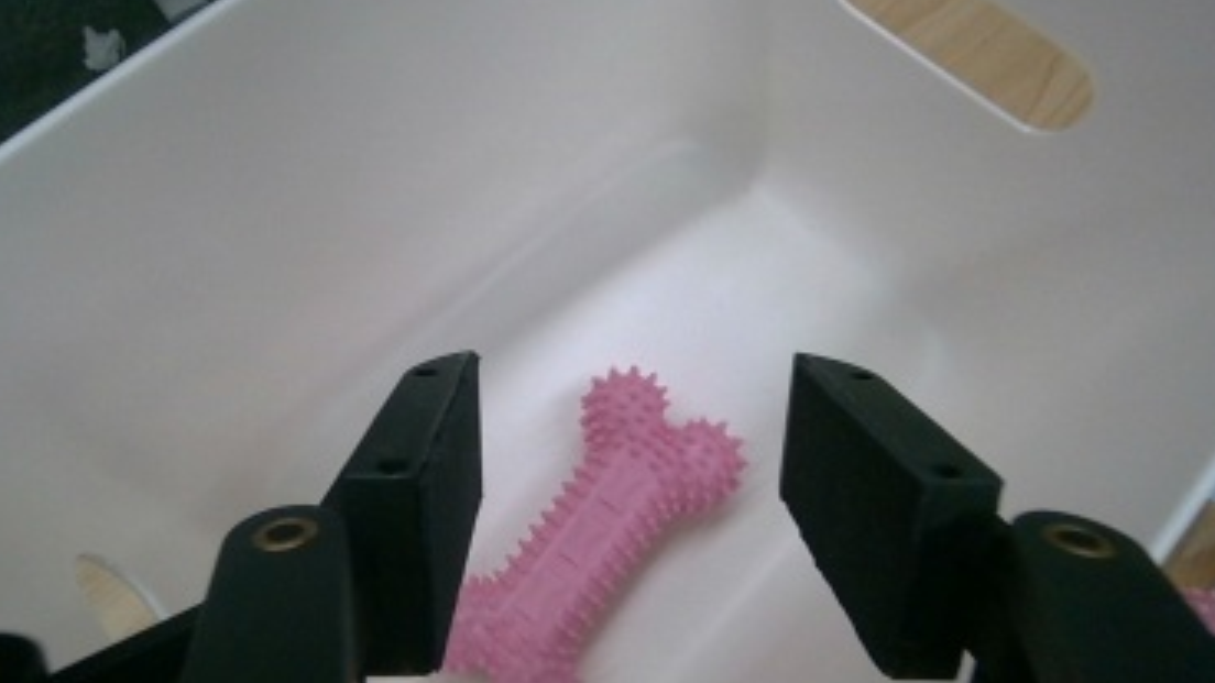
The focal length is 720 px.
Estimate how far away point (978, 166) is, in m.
0.222
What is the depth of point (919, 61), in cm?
21.3
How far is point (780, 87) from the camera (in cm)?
26.1
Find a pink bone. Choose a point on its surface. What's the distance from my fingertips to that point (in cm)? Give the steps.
Where the fingertips would meet: pixel (626, 417), depth ≈ 11.4 cm
Pink bone: pixel (592, 552), depth ≈ 21.0 cm
Ahead = object depth - fingertip depth = 21.0 - 11.4 = 9.6 cm
Right of the fingertips ≈ -0.2 cm
Down from the fingertips ≈ 4.6 cm
Total distance = √(ahead² + right² + down²) = √(9.6² + (-0.2)² + 4.6²) = 10.6 cm
